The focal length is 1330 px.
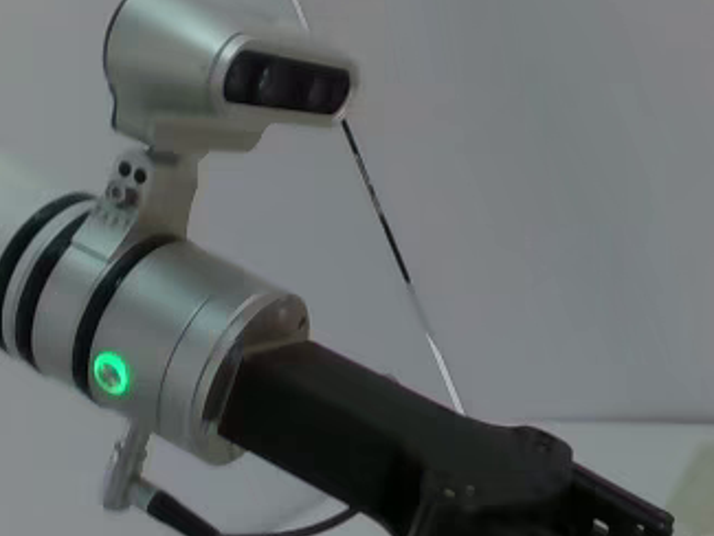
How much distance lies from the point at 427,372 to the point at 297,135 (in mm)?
215

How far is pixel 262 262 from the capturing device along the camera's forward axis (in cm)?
100.9

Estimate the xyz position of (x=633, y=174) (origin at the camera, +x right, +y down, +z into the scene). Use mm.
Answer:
(168, -57, 799)

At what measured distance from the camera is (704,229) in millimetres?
767

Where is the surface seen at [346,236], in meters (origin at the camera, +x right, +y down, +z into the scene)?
(-0.009, -0.025, 1.039)

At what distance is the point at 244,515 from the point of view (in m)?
0.99

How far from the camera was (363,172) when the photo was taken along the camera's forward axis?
41.32 inches

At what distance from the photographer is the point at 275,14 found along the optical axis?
1022 millimetres

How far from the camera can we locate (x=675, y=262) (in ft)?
2.62

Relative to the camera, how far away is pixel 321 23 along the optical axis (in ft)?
3.35

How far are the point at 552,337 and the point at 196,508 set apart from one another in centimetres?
28.4

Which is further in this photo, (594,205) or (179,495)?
(179,495)

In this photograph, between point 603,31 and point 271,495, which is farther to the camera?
point 271,495

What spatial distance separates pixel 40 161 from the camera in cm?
94.2

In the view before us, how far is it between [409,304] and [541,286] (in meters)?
0.17

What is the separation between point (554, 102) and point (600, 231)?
0.09 meters

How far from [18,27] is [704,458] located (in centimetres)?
58.5

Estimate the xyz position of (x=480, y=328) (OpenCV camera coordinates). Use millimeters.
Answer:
(93, 46, 1001)

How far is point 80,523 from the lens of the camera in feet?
3.09

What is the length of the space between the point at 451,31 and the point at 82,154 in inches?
10.98
